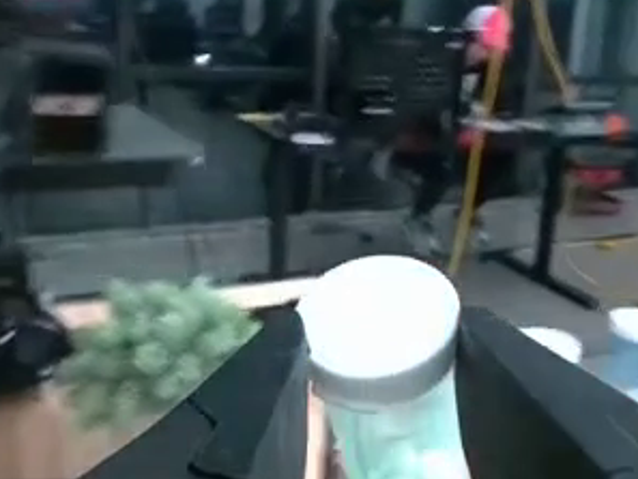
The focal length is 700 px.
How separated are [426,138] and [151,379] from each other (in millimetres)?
2176

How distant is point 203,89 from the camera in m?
3.811

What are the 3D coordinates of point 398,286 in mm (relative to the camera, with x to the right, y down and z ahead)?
(13, 8, 113)

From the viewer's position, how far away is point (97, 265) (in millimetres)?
3295

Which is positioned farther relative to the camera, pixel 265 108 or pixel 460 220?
pixel 265 108

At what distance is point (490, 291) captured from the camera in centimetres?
315.1

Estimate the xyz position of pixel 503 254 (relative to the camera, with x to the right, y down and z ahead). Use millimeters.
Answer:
(937, 74, 3543)

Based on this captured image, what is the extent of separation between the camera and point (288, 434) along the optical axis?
0.259ft

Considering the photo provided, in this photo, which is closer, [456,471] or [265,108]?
[456,471]

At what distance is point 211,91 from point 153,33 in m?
0.429

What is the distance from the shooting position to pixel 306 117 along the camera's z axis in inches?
104.73

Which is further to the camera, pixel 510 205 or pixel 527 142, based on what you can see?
pixel 510 205

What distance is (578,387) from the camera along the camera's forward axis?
0.254 ft

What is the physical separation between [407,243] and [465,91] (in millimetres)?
1191

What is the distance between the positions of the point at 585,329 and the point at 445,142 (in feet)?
3.151

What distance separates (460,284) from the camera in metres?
3.193

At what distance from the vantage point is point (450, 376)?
107 millimetres
